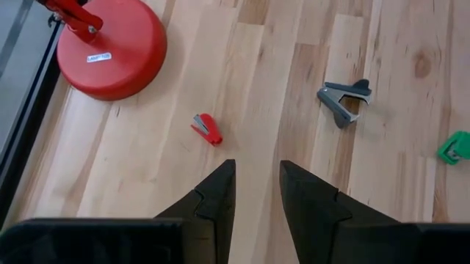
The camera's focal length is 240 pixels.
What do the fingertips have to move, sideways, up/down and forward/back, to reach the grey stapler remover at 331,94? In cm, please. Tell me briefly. Travel 9.9 centimeters right, 0.5 centimeters up and 17.7 centimeters forward.
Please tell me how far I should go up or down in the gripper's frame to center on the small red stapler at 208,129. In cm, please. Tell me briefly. You'd move 3.5 centimeters down.
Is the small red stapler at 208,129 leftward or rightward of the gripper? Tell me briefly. For the small red stapler at 208,129, it's left.
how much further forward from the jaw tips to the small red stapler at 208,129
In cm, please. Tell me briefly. Something like 17.1 centimeters.
